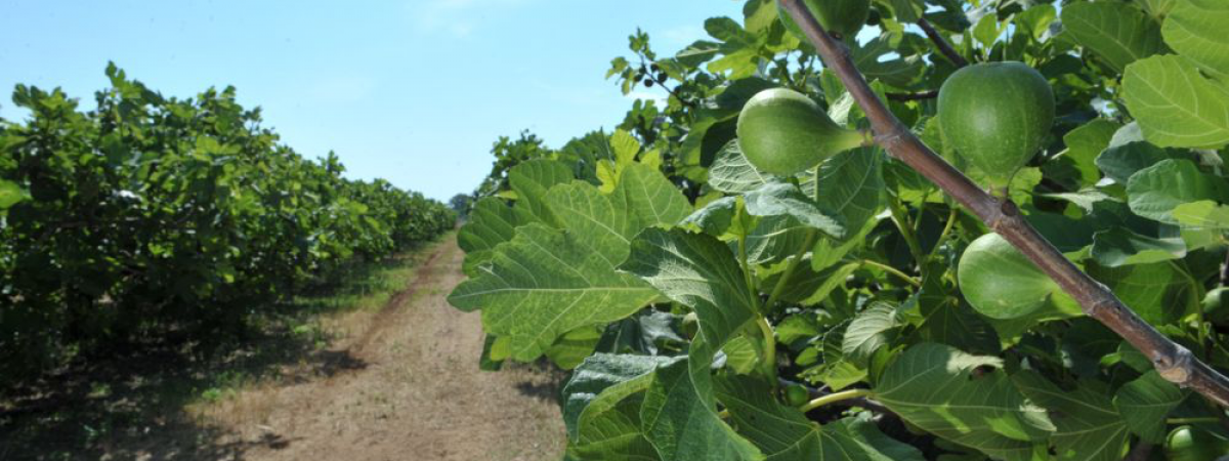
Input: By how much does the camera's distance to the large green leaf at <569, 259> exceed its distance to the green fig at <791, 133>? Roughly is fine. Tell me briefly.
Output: The gap is 120mm.
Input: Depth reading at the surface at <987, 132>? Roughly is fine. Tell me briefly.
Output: I'd estimate 323mm.
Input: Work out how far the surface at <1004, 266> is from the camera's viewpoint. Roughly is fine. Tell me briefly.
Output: About 380mm from the camera.
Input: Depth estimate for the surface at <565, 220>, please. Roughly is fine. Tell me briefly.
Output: The depth is 473mm.
